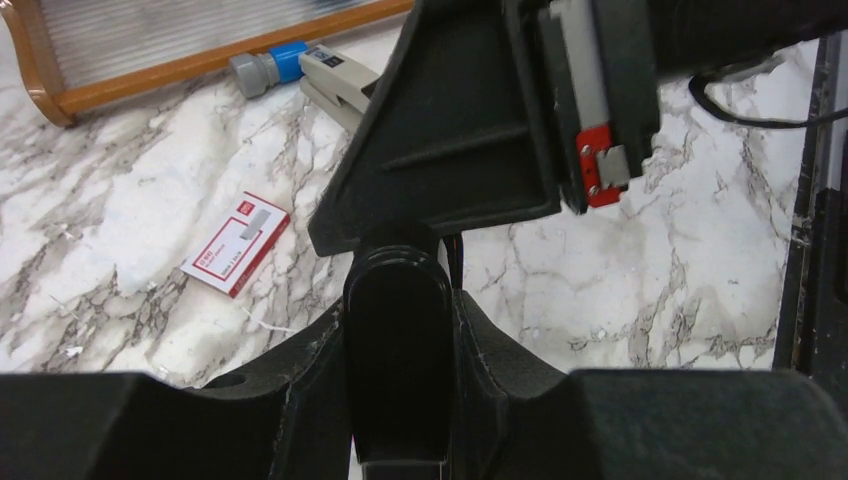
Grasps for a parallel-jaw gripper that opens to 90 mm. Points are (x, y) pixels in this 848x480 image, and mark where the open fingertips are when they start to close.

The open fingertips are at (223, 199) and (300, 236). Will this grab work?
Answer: Yes

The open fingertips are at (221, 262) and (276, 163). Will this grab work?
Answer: No

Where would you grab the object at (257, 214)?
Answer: [[206, 228], [277, 262]]

